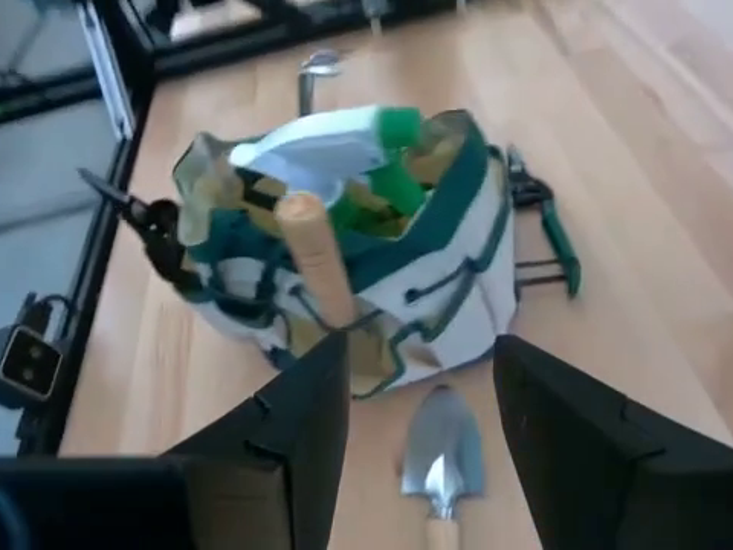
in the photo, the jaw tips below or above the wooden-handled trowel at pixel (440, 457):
Above.
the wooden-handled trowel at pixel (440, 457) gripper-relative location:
Right 2 centimeters, then down 15 centimeters, then forward 14 centimeters.
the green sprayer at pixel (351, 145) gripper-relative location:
Left 2 centimeters, then up 3 centimeters, then forward 10 centimeters.
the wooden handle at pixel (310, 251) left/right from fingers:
Left 4 centimeters.
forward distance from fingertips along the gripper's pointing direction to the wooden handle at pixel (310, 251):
8 centimeters.
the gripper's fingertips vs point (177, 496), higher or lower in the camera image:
Higher.
